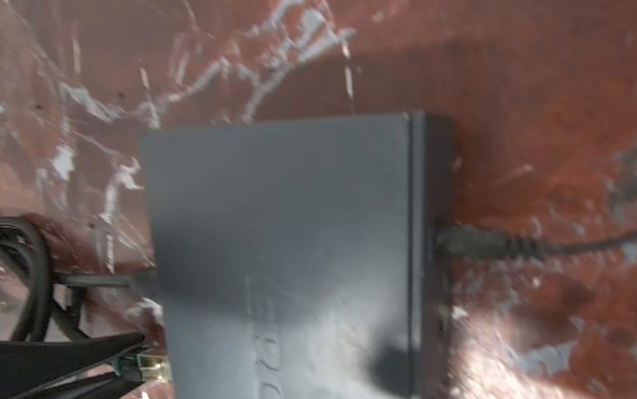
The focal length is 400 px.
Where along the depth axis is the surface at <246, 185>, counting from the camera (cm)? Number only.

11.9

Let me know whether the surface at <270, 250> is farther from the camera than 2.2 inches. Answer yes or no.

Yes.

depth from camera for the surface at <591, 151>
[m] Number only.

0.091

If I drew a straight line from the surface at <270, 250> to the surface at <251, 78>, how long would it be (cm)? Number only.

6.1

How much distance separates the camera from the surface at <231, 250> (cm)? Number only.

12.6

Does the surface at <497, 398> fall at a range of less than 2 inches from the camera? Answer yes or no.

No.

